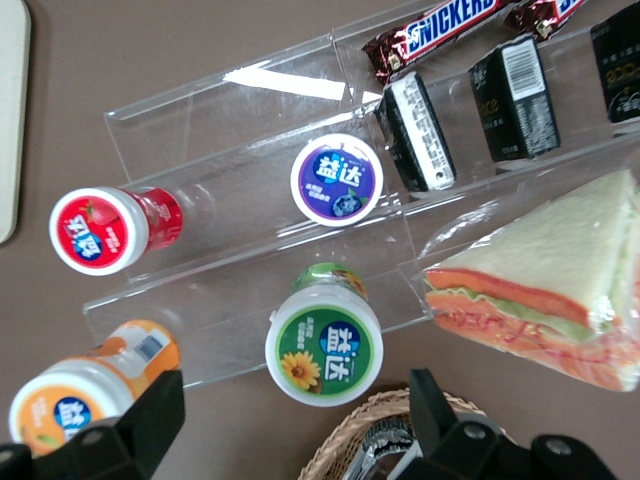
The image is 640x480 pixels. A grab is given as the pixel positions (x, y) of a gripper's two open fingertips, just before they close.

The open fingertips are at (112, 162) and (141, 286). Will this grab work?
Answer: Yes

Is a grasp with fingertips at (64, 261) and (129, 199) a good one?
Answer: No

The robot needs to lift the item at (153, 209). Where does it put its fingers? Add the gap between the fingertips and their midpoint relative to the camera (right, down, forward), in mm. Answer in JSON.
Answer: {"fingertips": [[104, 172], [133, 280]], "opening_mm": 76, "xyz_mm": [-142, -9, 265]}

